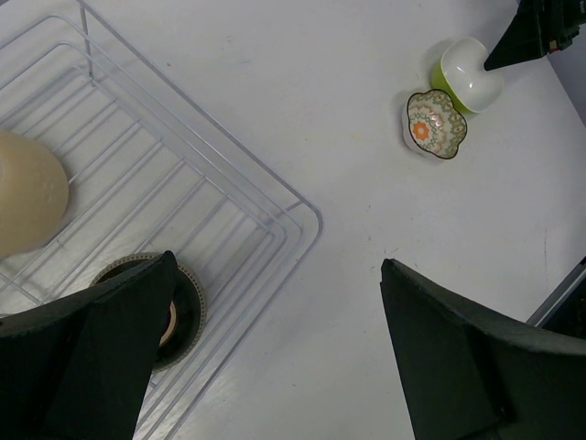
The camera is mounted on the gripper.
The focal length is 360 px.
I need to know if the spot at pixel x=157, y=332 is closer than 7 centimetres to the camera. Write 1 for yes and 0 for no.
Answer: 0
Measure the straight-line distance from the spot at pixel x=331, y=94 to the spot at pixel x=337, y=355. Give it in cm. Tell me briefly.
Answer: Looks like 33.2 centimetres.
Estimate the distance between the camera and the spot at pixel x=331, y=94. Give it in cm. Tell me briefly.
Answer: 47.5 centimetres from the camera.
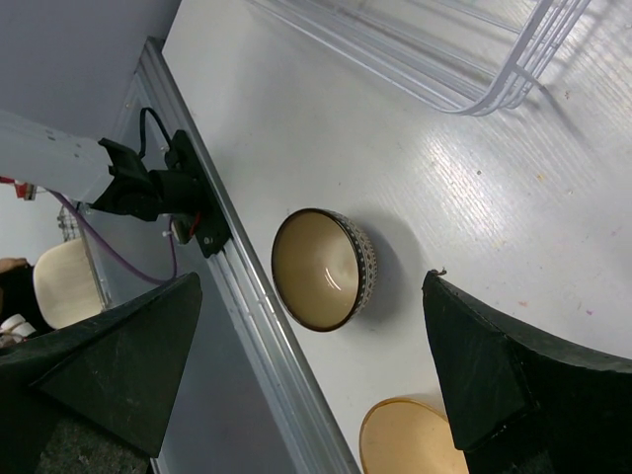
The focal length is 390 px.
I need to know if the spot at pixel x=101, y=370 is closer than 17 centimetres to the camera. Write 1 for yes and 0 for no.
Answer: 1
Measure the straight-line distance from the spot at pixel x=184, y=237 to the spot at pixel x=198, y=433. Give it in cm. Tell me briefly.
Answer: Looks like 33.4 centimetres.
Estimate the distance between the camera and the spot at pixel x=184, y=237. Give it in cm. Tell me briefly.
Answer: 59.9 centimetres from the camera.
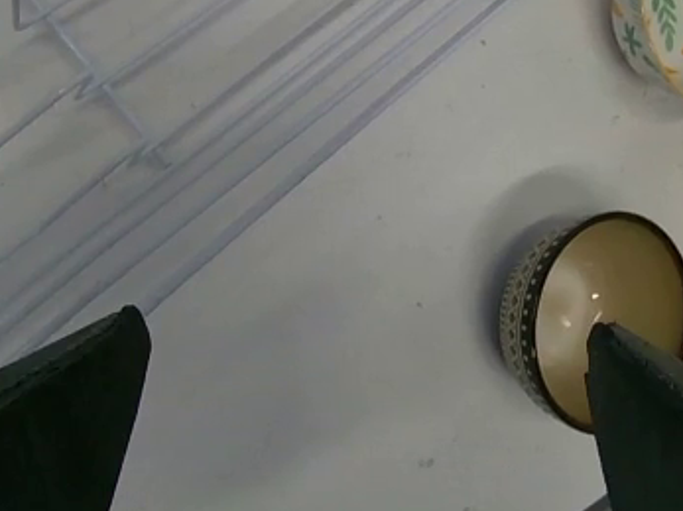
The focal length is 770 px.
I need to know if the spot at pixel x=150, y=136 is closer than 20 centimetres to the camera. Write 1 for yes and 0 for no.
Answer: 0
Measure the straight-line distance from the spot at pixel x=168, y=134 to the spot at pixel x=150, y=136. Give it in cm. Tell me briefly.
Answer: Looks like 0.8 centimetres.
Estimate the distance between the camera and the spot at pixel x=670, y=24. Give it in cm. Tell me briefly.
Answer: 45.9 centimetres from the camera.
